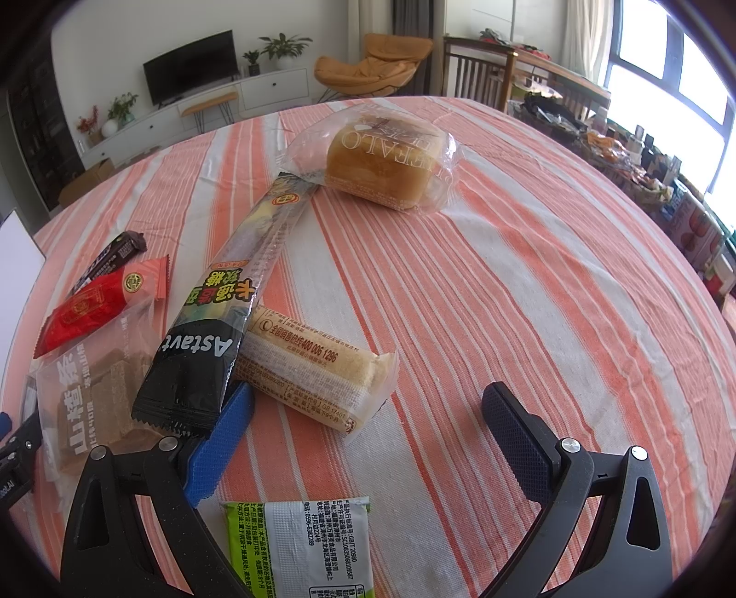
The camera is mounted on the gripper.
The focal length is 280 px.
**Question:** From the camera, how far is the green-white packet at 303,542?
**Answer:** about 0.07 metres

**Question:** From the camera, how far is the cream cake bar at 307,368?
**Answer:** about 0.10 metres

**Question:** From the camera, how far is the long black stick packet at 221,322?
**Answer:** about 0.10 metres

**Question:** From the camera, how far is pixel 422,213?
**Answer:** about 0.19 metres

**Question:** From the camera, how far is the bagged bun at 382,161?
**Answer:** about 0.16 metres

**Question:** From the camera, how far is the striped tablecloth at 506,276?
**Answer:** about 0.15 metres

